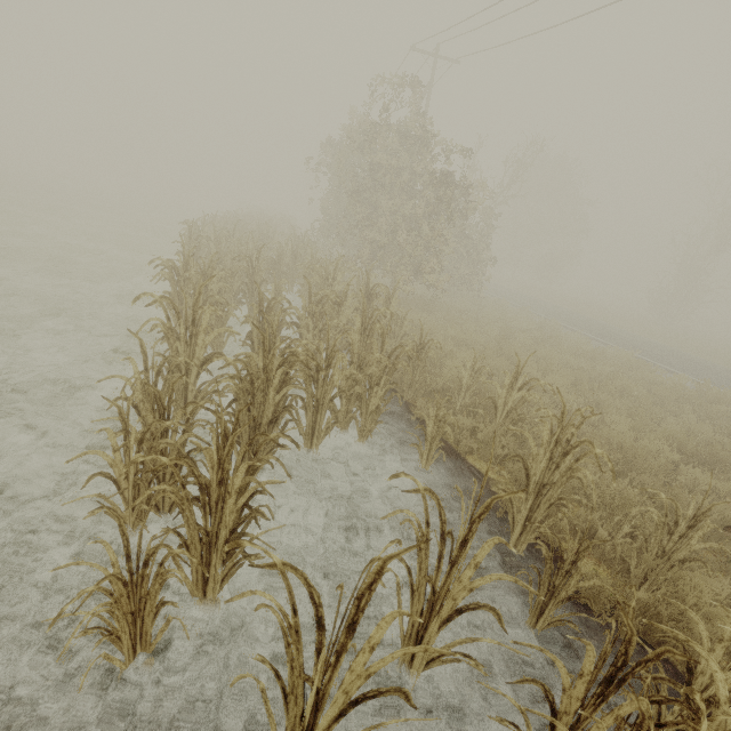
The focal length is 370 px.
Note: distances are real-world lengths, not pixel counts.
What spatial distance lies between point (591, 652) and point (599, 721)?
0.26 meters

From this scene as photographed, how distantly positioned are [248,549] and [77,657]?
135cm

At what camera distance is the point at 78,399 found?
511cm

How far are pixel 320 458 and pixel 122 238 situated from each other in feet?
56.0

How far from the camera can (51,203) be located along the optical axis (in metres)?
20.6

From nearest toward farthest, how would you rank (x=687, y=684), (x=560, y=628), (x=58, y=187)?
(x=687, y=684)
(x=560, y=628)
(x=58, y=187)

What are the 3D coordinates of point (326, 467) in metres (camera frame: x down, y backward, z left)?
(1.36, -4.87, 0.53)

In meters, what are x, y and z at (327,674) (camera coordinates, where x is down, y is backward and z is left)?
(1.46, -1.73, 0.18)

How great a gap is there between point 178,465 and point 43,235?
609 inches

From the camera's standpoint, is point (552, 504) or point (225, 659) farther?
point (552, 504)

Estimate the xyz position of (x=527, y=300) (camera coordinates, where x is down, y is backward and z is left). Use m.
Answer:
(-4.49, -25.42, -11.24)

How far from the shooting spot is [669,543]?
136 inches

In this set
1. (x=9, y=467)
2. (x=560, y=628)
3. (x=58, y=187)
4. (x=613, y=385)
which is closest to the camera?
(x=560, y=628)

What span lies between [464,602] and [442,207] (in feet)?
46.6

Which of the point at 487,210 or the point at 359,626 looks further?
the point at 487,210

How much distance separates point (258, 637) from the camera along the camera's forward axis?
285 centimetres

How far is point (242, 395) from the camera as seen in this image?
383 centimetres

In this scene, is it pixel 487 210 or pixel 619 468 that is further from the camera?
pixel 487 210

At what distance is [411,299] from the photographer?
14.9 m

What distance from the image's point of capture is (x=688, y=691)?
61.8 inches
